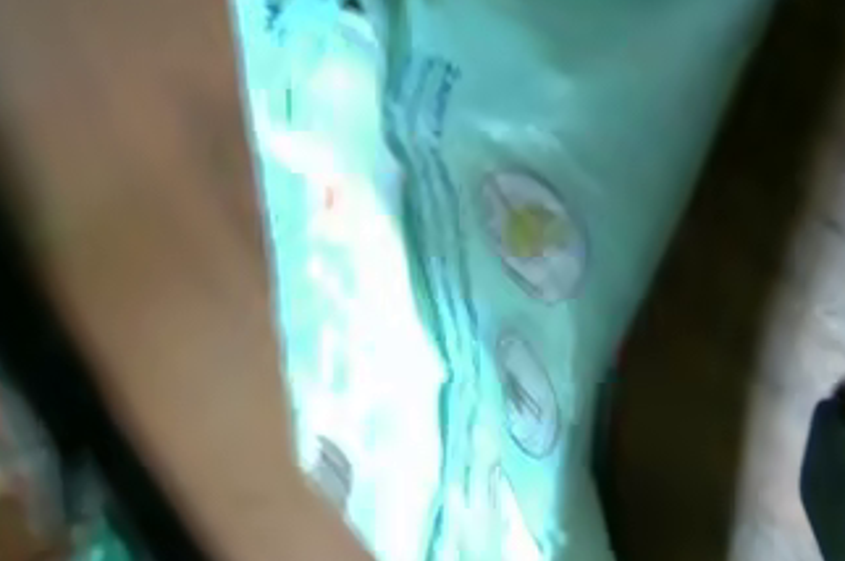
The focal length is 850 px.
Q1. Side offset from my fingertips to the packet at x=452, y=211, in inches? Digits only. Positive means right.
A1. 0.4

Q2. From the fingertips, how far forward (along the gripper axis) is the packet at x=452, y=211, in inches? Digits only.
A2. 0.7

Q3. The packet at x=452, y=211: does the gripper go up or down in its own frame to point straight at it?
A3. up

